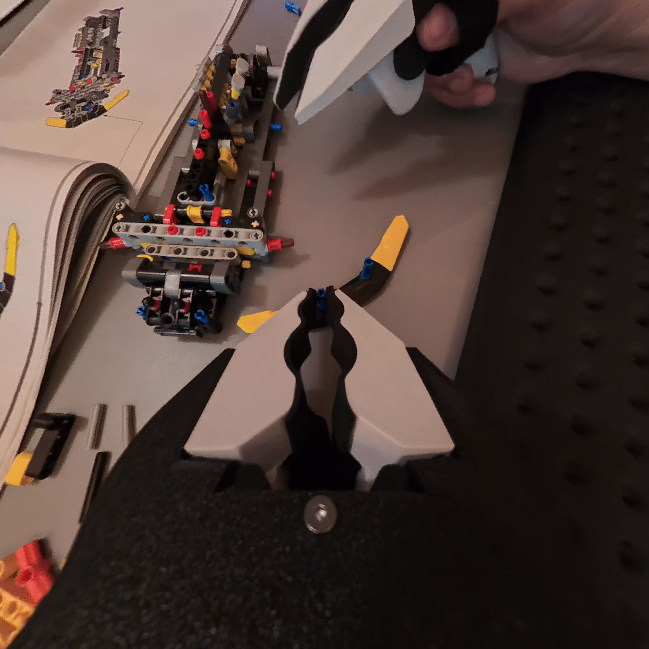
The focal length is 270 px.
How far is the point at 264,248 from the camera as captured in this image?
0.527 ft

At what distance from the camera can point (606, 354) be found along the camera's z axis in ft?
0.436

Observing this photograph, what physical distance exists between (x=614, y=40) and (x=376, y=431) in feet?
0.918

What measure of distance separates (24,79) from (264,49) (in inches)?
8.45

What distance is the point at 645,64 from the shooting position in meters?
0.184

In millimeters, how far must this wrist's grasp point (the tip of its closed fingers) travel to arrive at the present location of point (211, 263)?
73

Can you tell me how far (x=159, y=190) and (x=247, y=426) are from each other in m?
0.206

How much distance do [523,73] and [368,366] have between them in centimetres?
24.8

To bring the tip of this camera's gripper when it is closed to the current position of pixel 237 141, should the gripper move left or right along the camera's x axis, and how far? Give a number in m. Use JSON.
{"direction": "left", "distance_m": 0.064}

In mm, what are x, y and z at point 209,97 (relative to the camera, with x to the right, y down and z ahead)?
(-71, -139, 166)

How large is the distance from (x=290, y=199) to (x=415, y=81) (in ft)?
0.322

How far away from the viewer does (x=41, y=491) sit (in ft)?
0.458

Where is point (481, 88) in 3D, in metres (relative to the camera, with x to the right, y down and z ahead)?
(0.103, -0.155, 0.179)

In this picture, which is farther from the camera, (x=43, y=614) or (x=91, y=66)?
(x=91, y=66)

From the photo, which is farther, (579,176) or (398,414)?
(579,176)

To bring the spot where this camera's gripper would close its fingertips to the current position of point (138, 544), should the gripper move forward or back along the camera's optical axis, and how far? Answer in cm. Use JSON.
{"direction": "back", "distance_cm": 10.7}

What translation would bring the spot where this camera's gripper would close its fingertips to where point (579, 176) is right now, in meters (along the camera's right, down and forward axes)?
(0.157, -0.076, 0.014)

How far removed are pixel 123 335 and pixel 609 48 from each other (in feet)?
1.176

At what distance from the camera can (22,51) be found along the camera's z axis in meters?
0.248

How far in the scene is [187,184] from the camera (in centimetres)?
15.7

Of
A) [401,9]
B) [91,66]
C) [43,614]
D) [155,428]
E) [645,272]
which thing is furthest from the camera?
[91,66]

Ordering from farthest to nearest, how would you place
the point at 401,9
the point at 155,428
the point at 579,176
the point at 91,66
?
the point at 91,66 → the point at 579,176 → the point at 401,9 → the point at 155,428

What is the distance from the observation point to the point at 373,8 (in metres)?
0.116

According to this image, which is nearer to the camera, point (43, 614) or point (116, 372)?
point (43, 614)

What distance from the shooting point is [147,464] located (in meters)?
0.061

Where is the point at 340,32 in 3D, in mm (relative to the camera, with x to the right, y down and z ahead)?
(7, -131, 122)

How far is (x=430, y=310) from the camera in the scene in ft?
0.542
